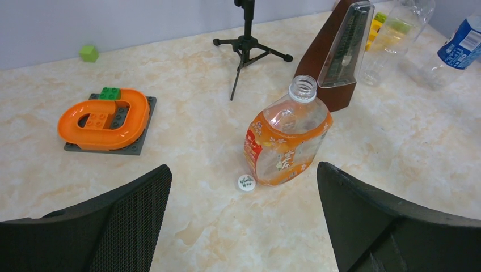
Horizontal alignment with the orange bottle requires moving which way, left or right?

Right

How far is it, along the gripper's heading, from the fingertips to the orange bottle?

10.2 centimeters

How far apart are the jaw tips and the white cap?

25.4 centimeters

